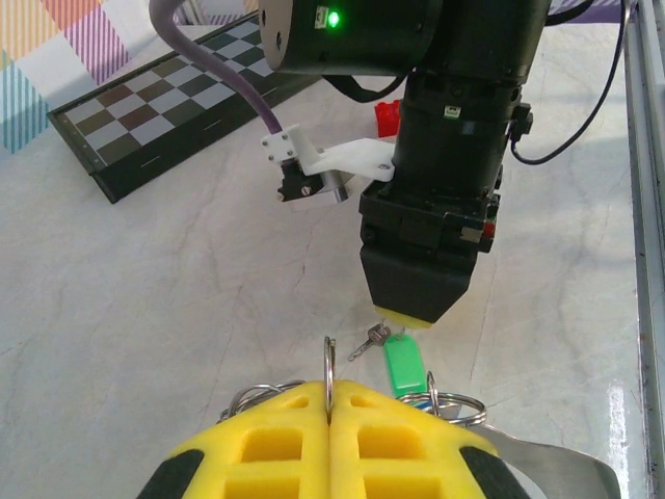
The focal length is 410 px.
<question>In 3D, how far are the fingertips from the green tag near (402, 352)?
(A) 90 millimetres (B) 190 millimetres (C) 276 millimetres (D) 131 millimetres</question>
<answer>(B)</answer>
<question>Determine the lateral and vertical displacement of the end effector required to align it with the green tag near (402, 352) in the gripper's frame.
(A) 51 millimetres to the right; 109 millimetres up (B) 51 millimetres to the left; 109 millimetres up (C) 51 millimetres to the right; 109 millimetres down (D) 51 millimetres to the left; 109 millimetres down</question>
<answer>(C)</answer>
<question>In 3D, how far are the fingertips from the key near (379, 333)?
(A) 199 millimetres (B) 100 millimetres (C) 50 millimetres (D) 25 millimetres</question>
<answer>(A)</answer>
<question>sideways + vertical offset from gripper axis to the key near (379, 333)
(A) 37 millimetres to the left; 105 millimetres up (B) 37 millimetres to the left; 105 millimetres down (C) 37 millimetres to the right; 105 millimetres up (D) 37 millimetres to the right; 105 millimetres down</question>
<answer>(D)</answer>
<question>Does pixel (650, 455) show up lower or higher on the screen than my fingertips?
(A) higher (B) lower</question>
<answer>(B)</answer>
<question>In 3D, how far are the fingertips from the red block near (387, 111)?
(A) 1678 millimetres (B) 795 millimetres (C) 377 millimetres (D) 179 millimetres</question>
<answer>(C)</answer>
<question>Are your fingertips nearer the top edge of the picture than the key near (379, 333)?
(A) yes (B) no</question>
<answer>(B)</answer>
